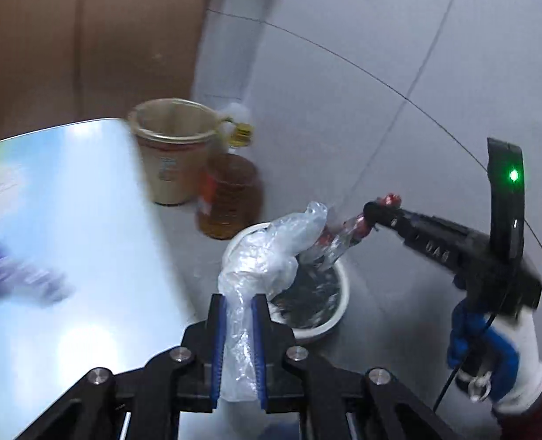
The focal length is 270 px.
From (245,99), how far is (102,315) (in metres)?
0.871

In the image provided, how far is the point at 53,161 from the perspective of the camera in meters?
0.234

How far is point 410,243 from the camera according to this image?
166mm

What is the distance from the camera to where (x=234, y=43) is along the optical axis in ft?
2.393

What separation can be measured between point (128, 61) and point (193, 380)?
1.049m

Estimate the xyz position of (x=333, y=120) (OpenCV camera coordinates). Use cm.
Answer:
(13.3, -20.7, 52.7)

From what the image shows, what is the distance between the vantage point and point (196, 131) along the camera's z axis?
85.0cm

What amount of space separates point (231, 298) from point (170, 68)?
101.6 centimetres

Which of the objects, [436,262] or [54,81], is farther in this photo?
[54,81]

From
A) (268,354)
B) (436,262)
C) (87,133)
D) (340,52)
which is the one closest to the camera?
(268,354)

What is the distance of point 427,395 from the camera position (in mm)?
341

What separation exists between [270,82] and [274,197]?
0.343 meters

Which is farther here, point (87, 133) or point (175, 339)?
point (87, 133)

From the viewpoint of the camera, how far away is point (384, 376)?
0.212 feet

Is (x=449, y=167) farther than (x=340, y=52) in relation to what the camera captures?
No

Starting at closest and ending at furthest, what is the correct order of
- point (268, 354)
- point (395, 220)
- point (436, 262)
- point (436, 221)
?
point (268, 354) → point (436, 262) → point (395, 220) → point (436, 221)

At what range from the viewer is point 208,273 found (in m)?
0.729

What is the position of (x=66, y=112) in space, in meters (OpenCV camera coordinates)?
(-0.778, -0.436, 0.765)

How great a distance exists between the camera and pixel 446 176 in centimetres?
32.8

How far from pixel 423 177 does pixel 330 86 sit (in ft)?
0.929

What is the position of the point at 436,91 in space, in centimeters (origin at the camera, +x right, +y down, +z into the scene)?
(25.2, -19.2, 31.4)

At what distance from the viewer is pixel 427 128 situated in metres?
0.344

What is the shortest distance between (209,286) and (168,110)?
0.579 metres
